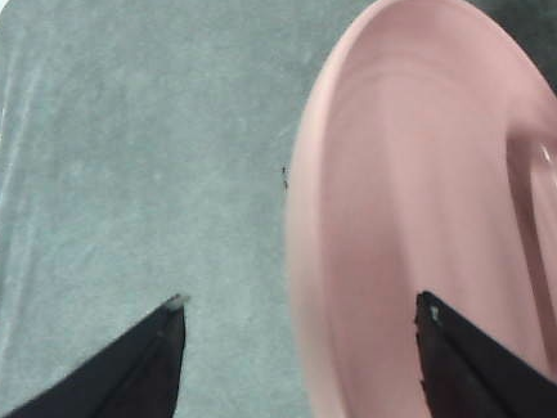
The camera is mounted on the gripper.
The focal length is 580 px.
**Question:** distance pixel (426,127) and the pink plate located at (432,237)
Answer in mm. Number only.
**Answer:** 41

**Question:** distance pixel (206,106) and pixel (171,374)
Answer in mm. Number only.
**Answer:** 349

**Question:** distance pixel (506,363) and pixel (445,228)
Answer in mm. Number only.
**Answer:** 133

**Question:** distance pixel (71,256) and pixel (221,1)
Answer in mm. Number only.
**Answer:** 249

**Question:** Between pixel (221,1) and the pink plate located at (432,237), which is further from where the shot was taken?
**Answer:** pixel (221,1)

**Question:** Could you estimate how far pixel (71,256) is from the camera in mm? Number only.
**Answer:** 511

